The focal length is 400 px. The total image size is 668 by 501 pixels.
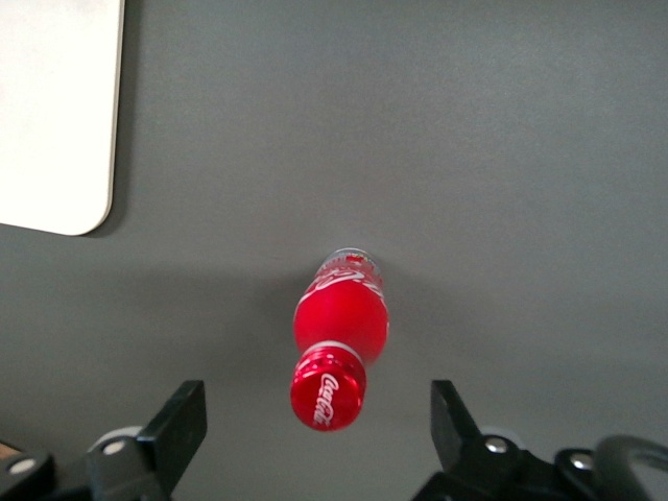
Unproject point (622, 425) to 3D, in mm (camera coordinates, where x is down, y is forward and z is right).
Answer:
(144, 329, 235)

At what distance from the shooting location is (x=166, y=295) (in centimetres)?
33.3

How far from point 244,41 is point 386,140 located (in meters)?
0.129

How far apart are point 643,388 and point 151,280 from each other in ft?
1.351

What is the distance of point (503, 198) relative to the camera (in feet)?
1.005

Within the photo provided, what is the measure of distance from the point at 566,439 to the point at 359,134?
0.304 meters

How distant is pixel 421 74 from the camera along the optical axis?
295mm

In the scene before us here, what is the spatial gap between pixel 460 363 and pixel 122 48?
0.363 m

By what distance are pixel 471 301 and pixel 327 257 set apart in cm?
12.0

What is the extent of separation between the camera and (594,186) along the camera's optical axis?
0.301 m

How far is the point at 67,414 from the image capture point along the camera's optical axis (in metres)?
0.357

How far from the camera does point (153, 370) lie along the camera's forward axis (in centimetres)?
34.5

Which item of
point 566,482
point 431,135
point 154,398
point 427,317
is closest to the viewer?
point 566,482

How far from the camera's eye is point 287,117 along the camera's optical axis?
0.306 meters

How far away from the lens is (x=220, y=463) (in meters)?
0.356

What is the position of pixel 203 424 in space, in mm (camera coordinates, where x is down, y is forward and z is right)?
(61, 140, -48)

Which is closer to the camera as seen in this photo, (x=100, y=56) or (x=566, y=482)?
(x=566, y=482)

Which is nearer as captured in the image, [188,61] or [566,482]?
[566,482]

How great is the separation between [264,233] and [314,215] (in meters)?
0.043

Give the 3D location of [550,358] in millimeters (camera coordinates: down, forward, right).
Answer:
(87, 324, 172)

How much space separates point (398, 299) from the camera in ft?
1.059

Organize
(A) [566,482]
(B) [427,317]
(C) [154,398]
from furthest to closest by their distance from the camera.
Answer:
1. (C) [154,398]
2. (B) [427,317]
3. (A) [566,482]

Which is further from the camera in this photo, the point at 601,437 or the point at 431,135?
the point at 601,437
